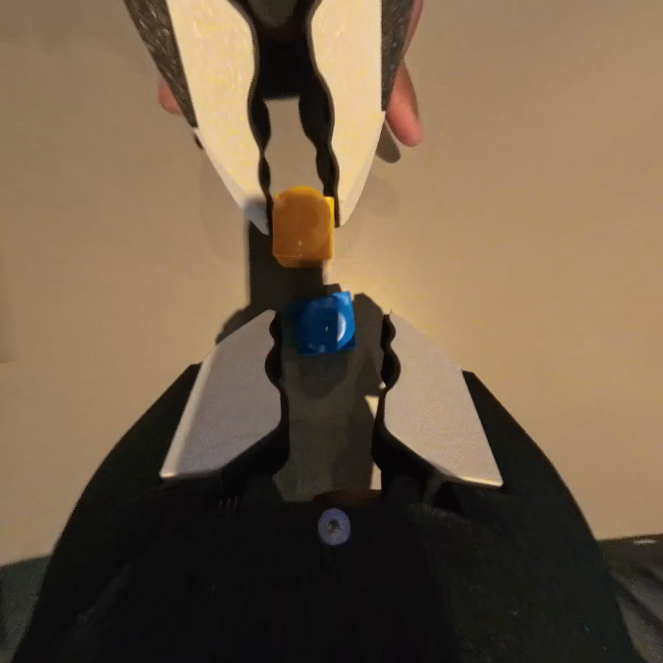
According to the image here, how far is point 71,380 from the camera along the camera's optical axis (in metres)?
0.181

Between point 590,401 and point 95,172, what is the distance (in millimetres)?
365

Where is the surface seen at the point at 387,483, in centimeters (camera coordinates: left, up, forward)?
(-3.9, -10.6, 19.5)

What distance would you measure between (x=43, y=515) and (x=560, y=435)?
1.189ft

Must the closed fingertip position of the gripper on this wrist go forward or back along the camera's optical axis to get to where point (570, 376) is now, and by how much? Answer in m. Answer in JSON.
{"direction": "forward", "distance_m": 0.054}

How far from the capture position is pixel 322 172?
0.585ft

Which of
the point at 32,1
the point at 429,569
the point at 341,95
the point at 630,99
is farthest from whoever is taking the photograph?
the point at 630,99

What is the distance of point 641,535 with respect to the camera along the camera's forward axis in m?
0.211

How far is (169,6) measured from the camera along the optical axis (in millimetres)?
92

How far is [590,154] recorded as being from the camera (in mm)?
186

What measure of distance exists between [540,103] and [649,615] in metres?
0.342

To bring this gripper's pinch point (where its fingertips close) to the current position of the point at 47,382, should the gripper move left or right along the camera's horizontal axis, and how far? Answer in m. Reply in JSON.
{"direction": "left", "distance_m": 0.184}

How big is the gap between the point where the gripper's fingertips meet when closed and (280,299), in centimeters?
5.4

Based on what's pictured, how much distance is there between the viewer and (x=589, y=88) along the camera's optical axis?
0.183 metres

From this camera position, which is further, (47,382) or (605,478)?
(605,478)

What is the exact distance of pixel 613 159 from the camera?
188mm

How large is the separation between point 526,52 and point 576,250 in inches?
5.18

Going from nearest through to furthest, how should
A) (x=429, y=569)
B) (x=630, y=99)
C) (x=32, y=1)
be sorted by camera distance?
(x=429, y=569), (x=32, y=1), (x=630, y=99)

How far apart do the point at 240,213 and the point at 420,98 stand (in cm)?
13.6

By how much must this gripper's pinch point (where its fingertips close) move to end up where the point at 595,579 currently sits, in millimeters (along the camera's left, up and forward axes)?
(-45, -51, -96)

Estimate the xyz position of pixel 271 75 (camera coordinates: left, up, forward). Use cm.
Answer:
(3.7, 15.8, 17.1)

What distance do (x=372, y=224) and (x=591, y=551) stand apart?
0.570 feet

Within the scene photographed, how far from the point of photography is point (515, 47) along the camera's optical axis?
0.583 feet

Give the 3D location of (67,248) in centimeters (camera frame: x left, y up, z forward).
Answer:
(16.5, 5.2, 17.4)

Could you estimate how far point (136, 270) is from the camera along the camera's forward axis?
0.177 m

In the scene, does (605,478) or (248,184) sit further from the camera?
(605,478)

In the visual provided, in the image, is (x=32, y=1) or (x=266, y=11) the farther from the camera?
(x=32, y=1)
